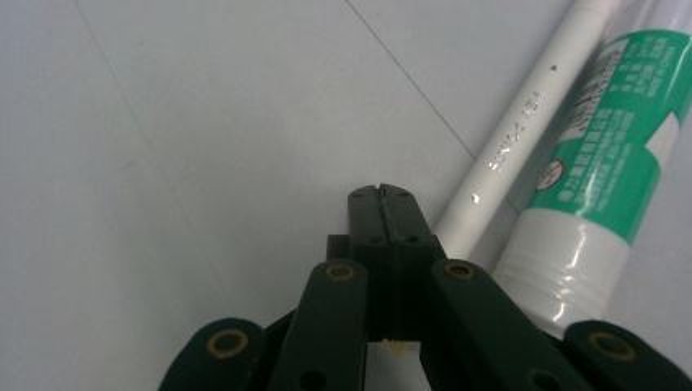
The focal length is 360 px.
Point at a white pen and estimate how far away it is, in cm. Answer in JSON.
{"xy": [482, 193], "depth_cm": 11.3}
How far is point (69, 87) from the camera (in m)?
0.14
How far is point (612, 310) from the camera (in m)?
0.10
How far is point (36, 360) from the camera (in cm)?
12.2
